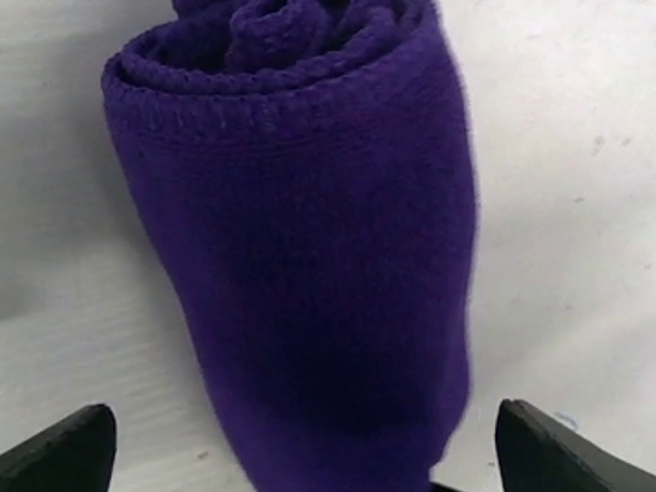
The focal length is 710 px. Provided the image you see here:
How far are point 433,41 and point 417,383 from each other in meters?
0.071

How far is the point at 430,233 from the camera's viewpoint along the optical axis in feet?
0.452

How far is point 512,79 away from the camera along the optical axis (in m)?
0.219

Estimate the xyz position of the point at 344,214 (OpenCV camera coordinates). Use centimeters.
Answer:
(0.3, -0.5, 12.9)

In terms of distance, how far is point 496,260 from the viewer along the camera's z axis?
9.80 inches

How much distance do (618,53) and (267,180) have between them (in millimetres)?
165

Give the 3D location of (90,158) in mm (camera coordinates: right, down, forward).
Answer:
(-54, -20, 165)

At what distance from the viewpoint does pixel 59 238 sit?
0.555 ft

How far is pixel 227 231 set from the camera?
5.16 inches

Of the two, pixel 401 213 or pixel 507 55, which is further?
pixel 507 55

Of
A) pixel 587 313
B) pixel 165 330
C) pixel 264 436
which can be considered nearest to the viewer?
pixel 264 436

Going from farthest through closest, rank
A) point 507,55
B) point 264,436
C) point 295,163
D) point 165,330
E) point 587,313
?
1. point 587,313
2. point 507,55
3. point 165,330
4. point 264,436
5. point 295,163

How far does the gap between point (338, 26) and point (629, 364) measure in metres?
0.252

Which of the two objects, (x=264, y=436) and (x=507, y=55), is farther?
(x=507, y=55)

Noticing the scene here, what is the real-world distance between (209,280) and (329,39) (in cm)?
5.2

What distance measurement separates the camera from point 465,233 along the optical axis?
0.480 feet

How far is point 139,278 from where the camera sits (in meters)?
0.184

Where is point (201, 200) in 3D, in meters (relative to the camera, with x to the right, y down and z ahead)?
(-0.022, -0.008, 0.128)

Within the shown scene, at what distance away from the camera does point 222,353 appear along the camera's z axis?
153 mm

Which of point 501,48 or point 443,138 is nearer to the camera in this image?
point 443,138

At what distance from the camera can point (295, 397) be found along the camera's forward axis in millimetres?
153

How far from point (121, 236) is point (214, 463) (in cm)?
8.6

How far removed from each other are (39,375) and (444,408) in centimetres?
10.2
